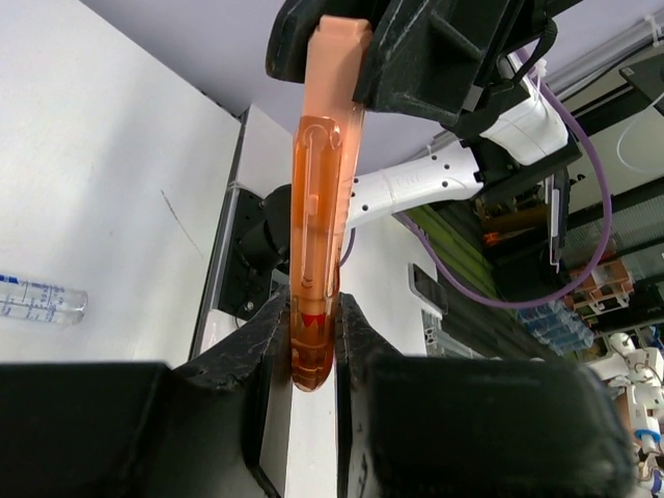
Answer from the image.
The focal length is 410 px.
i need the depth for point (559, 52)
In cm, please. 61.1 centimeters
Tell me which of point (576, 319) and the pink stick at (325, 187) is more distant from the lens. Point (576, 319)
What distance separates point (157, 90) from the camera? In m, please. 0.567 meters
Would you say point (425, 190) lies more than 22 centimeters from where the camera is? Yes
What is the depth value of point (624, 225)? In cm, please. 373.1 centimeters
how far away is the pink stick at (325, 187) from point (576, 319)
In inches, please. 185.1 inches
